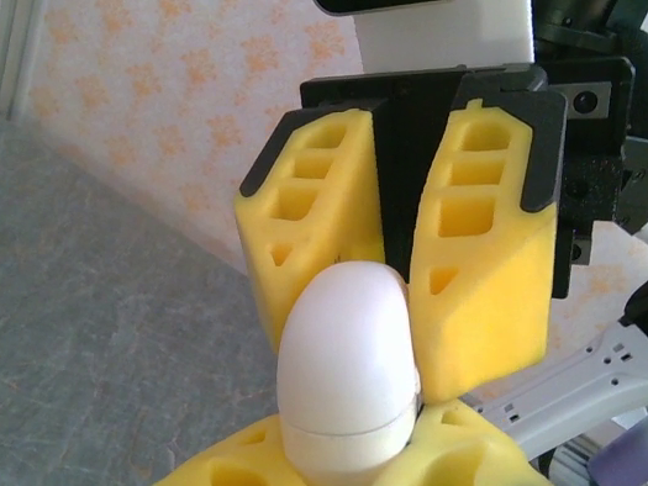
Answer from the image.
how far past the white case @ (348, 354) is the spot at (225, 341), depth-wise
Round it. Reply in plain English.
I'd say 0.55m.
Work out how far the white case @ (348, 354) is from the spot at (453, 189). Round it. Reply in plain English.
The distance is about 0.05m.
Of the spot at (453, 189) and the spot at (249, 422), which lies nearer to the camera? Reply in plain English.
Should be the spot at (453, 189).
